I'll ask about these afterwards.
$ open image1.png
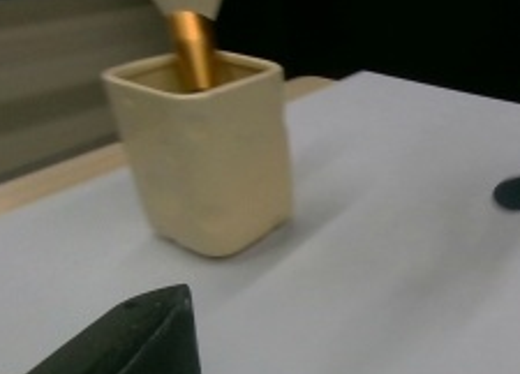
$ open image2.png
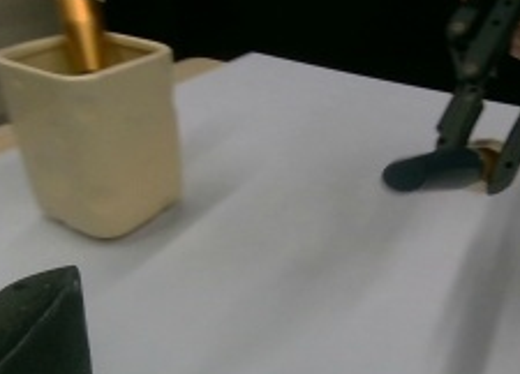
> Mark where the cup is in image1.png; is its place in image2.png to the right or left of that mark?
left
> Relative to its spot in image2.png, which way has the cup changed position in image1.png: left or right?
right
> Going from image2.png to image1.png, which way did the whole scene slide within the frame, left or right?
right
